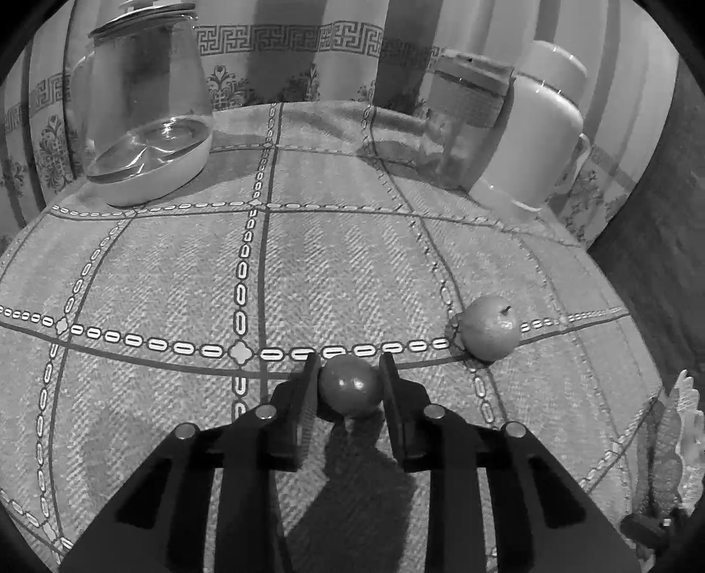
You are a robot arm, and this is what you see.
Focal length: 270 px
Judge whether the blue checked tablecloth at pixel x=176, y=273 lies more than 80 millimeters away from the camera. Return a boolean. true
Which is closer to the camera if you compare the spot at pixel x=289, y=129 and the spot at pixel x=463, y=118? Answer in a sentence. Measured from the camera, the closer of the spot at pixel x=289, y=129 and the spot at pixel x=463, y=118 is the spot at pixel x=463, y=118.
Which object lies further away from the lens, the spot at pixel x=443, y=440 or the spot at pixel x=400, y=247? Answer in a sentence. Comparing how far the spot at pixel x=443, y=440 and the spot at pixel x=400, y=247 are from the camera, the farther is the spot at pixel x=400, y=247.
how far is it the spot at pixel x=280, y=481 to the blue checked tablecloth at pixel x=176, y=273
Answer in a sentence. The real-world distance between the spot at pixel x=280, y=481 and the blue checked tablecloth at pixel x=176, y=273 is approximately 132 millimeters.
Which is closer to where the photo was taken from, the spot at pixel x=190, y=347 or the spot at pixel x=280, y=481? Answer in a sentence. The spot at pixel x=190, y=347 and the spot at pixel x=280, y=481 differ in depth, and the closer of them is the spot at pixel x=280, y=481.
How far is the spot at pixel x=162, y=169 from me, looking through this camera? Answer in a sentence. The camera is separated from the spot at pixel x=162, y=169 by 185 millimeters.
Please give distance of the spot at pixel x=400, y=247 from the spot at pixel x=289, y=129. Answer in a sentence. The spot at pixel x=400, y=247 and the spot at pixel x=289, y=129 sit about 238 millimeters from each other.
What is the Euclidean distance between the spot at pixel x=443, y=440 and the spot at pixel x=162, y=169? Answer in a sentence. The segment joining the spot at pixel x=443, y=440 and the spot at pixel x=162, y=169 has a length of 276 millimeters.
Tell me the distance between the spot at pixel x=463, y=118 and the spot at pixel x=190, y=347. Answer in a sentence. The distance of the spot at pixel x=463, y=118 from the spot at pixel x=190, y=347 is about 314 millimeters.
